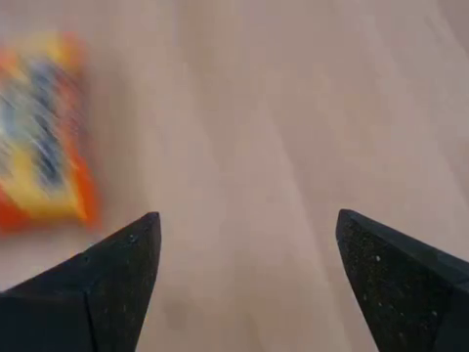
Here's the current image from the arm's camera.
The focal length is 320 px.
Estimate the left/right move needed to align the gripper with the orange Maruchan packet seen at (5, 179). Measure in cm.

12.3 cm left

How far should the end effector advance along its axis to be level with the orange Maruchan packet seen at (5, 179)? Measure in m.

~0.060 m

